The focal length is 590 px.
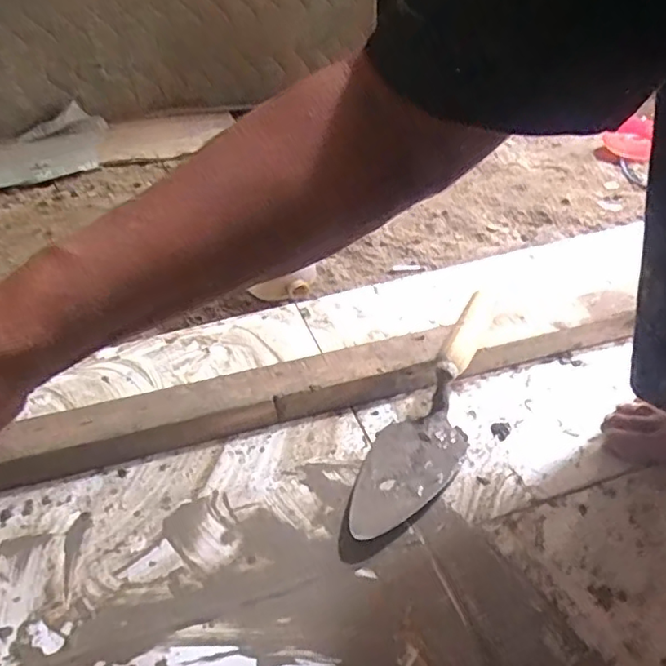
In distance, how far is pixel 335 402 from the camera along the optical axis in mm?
612

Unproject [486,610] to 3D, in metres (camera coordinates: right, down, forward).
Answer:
(0.113, 0.203, 0.430)

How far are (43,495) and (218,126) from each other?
175.0cm

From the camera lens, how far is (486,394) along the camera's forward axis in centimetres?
62.6

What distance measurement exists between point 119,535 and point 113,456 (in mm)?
85

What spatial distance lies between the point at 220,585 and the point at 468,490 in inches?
8.86

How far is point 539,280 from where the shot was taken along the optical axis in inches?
34.97

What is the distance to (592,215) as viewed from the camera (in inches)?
42.03

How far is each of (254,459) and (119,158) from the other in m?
1.26

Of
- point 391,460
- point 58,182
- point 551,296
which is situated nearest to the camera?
point 391,460

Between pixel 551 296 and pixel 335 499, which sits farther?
pixel 551 296

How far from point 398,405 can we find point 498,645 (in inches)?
10.10

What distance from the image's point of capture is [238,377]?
0.61 metres

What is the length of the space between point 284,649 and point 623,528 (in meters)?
0.28

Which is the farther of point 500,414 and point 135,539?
point 500,414

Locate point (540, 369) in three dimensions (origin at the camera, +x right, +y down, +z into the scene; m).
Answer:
(0.231, 0.040, 0.653)

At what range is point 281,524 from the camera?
0.50 metres

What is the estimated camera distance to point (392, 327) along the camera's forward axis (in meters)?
0.74

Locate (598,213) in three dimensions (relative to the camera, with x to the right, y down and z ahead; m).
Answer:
(0.484, -0.218, 1.071)

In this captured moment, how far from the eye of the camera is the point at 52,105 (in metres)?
1.83

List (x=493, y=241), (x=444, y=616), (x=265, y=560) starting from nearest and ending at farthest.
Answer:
1. (x=444, y=616)
2. (x=265, y=560)
3. (x=493, y=241)

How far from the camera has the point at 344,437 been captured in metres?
0.58
